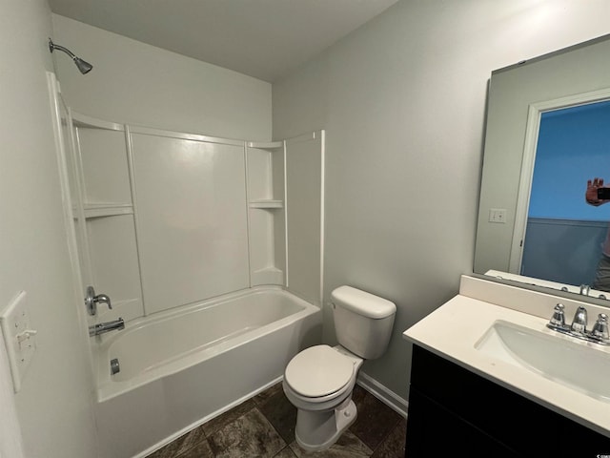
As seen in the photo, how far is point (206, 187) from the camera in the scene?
2.13 m

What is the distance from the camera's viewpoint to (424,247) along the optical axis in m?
1.42

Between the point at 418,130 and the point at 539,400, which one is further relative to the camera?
the point at 418,130

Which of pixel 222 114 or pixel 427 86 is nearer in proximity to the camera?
pixel 427 86

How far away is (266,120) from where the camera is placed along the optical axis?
2430 millimetres

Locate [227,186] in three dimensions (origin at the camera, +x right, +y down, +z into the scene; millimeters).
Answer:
(-681, -372, 2246)

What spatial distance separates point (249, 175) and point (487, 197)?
184 cm

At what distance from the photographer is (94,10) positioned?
57.3 inches

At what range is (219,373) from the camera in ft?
5.17

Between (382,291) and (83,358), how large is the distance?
1535mm

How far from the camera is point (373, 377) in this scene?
1.79m

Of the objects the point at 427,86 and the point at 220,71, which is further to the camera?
the point at 220,71

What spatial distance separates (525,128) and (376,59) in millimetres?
906

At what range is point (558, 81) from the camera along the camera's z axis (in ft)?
3.22

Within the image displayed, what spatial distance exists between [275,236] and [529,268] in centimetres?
192

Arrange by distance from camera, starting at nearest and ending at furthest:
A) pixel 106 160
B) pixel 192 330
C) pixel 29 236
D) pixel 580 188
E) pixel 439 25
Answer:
pixel 29 236 → pixel 580 188 → pixel 439 25 → pixel 106 160 → pixel 192 330

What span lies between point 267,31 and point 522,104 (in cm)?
147

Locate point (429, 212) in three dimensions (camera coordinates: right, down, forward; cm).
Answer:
(67, -9, 139)

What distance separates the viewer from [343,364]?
1458 mm

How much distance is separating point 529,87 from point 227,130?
199cm

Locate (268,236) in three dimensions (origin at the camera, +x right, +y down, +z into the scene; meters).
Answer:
(-0.37, 0.07, 2.57)

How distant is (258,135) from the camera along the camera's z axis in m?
2.40

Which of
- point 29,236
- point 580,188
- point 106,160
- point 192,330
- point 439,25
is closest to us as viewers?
point 29,236
